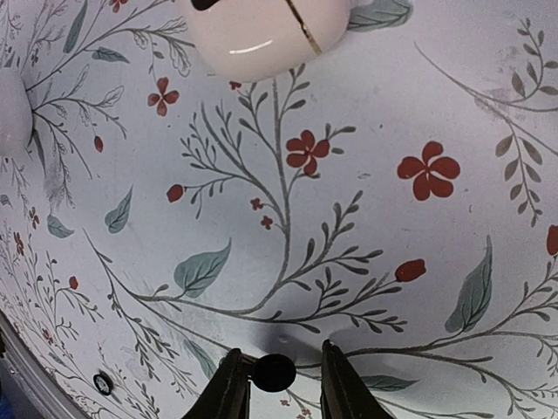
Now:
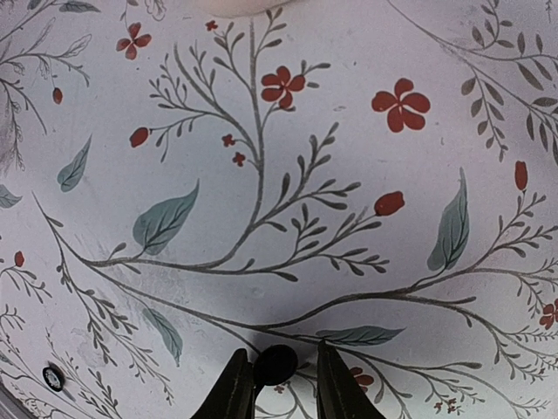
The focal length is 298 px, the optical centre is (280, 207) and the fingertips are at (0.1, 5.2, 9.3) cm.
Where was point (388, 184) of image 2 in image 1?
[410, 252]
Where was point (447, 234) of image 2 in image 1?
[468, 300]
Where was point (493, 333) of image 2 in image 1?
[508, 388]
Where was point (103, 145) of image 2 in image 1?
[143, 196]
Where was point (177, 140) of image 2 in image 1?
[209, 200]
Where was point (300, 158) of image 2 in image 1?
[324, 225]
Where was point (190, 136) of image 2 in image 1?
[221, 197]
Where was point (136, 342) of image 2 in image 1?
[177, 365]
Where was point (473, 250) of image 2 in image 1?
[494, 314]
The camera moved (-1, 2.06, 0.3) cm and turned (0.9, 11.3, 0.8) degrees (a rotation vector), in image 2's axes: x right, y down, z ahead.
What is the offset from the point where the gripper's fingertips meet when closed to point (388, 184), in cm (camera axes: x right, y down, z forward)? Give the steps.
Same point in image 1: (410, 252)
Lens distortion: small
Corrected for the turn = (410, 252) rotated by (-0.9, -11.3, -0.8) degrees = (346, 253)
Disparity in y = 253 - 184 = 69 px
Pixels from centre = 253 - 207 = 46 px
Depth = (focal length * move down - pixels from centre * move ahead) / disparity = (298 * 2.06 - 46 * 0.3) / 69 = (613.88 - 13.8) / 69 = 600.08 / 69 = 8.7 cm
Right of the camera = (x - centre x) * depth / focal length = (388 - 280) * 8.7 / 298 = 3.2 cm
Down from the camera = (y - centre y) * depth / focal length = (184 - 207) * 8.7 / 298 = -0.7 cm
From the fingertips = (right, down, depth) - fingertips = (3.2, -0.7, 8.7) - (0.1, 5.2, 9.3) = (3.1, -5.9, -0.6) cm
Between the fingers? no
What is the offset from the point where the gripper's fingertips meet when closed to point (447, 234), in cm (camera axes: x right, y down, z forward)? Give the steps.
Same point in image 1: (468, 300)
Lens distortion: too large to triangulate
Estimated depth: about 8.2 cm
Right of the camera: about 5.2 cm
Down from the camera: about 0.8 cm
From the fingertips = (right, down, depth) - fingertips = (5.2, 0.8, 8.2) - (0.1, 5.2, 9.3) = (5.1, -4.4, -1.1) cm
Between the fingers? no
